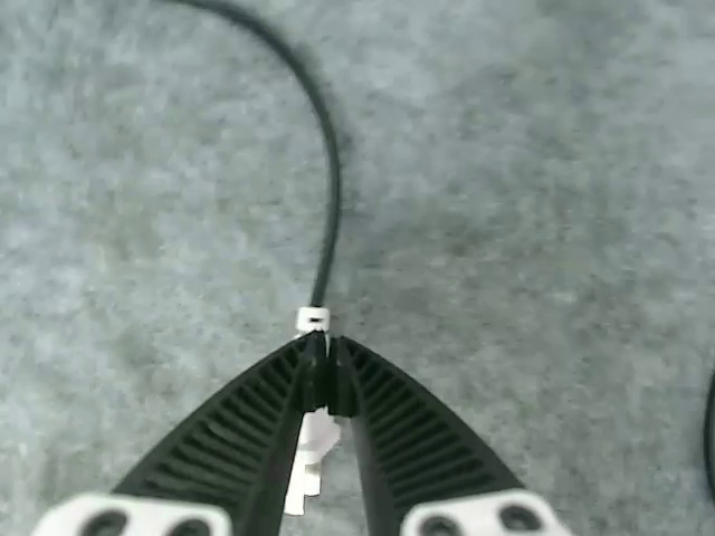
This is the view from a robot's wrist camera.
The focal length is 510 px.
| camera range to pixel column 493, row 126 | 14.4 centimetres |
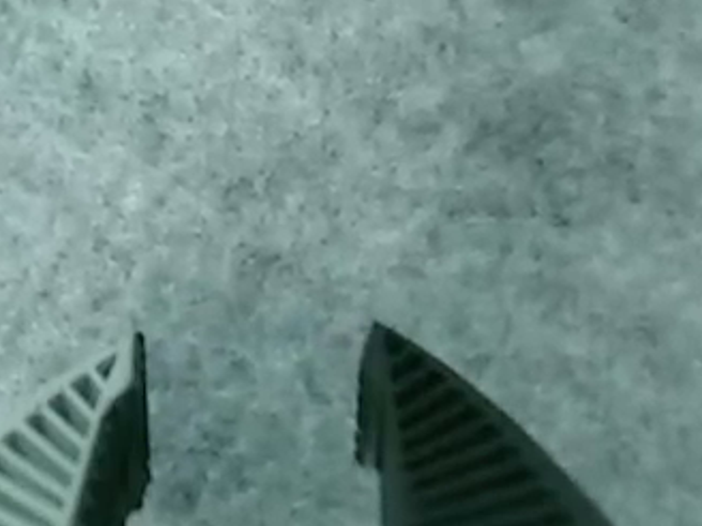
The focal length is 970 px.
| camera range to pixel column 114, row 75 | 14.3 centimetres |
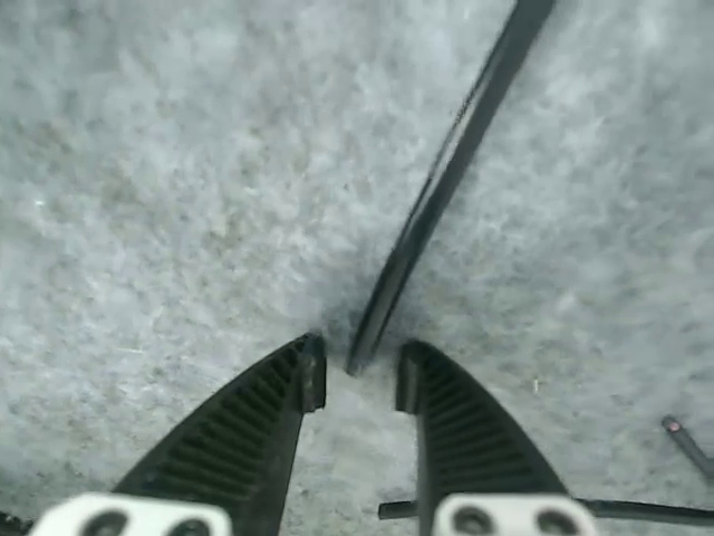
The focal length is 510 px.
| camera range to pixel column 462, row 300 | 12.9 centimetres |
